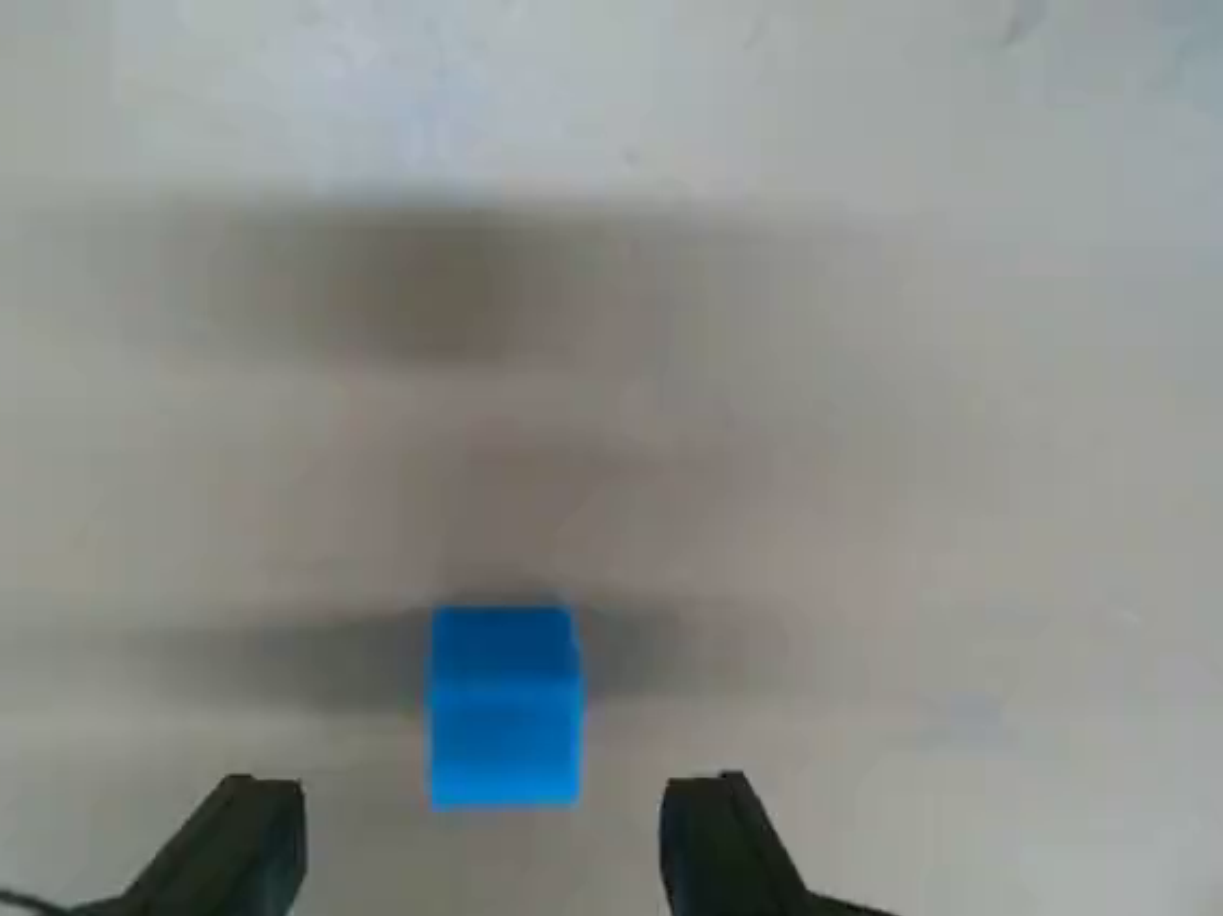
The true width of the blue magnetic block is 35 millimetres.
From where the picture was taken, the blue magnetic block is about 198 millimetres away.
